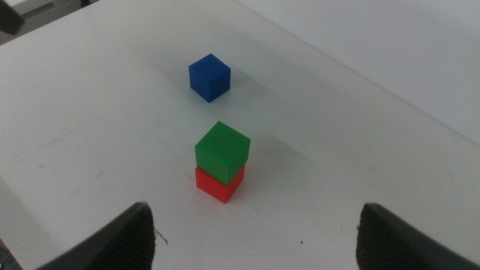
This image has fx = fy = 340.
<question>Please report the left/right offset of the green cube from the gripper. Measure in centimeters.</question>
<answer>Left: 2.7 cm</answer>
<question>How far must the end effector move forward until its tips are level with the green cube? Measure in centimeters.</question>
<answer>27.8 cm</answer>
